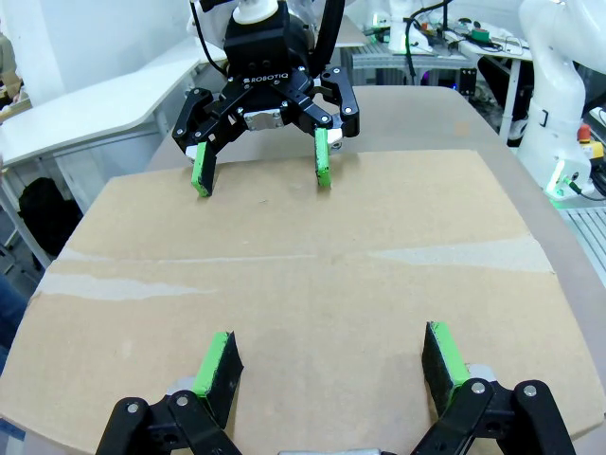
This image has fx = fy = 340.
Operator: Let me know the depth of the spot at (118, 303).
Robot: Approximately 18.4 centimeters.
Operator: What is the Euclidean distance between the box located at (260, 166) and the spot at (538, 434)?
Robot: Approximately 26.7 centimeters.
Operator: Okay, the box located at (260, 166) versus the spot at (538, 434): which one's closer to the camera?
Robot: The spot at (538, 434).
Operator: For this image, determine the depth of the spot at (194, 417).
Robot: Approximately 8.5 centimeters.
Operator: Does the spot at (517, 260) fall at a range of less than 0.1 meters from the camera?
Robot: No.
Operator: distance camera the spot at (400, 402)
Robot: Approximately 12.6 centimeters.
